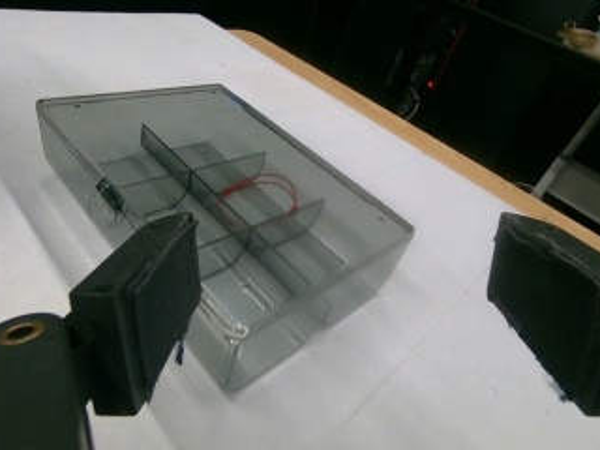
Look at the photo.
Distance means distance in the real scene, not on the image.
Prompt: The spot at pixel (460, 285) from the spot at pixel (364, 299), distance? Reply in plain English.
Response: Close to 3.2 in.

Prompt: what depth is the spot at pixel (293, 302) at
Reply in plain English.
Response: 6.2 in from the camera.

Prompt: How far back from the lens is the spot at pixel (561, 340)? Reply in plain English.
Response: Close to 2.9 in.

Prompt: What distance separates the spot at pixel (460, 285) from the camera? Reply in plain English.
Response: Approximately 10.6 in.

Prompt: Work out how far the spot at pixel (364, 299) is from the camera's viewpoint. Reply in plain English.
Response: Approximately 9.1 in.

